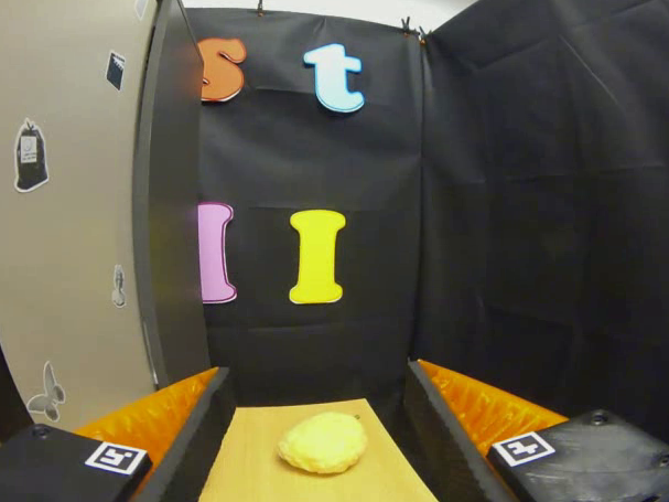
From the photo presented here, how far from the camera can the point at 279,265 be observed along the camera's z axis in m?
0.99

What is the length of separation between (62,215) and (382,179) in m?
0.95

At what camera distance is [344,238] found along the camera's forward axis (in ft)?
3.42

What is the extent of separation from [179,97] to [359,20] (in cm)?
91.9

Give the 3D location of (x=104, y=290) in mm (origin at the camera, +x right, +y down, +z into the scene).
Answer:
(-214, 49, 281)

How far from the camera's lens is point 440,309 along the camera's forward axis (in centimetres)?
102.7

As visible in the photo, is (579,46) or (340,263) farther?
(340,263)

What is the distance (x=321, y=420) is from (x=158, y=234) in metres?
0.49

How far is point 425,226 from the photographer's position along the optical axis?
1.09 metres

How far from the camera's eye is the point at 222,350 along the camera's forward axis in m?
0.97

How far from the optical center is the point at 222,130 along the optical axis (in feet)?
2.97

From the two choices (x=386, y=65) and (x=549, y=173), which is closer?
(x=549, y=173)

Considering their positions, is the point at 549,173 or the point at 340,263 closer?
the point at 549,173

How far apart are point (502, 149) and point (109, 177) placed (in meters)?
0.84

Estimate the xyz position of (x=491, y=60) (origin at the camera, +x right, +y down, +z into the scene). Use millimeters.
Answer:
(439, -565, 759)

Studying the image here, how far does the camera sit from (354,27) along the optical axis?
1007 mm

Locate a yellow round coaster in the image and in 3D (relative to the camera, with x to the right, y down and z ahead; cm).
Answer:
[322,442], at (-1.5, 38.6, 54.1)

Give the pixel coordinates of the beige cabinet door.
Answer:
(44, 169)

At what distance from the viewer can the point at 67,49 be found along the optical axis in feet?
0.55
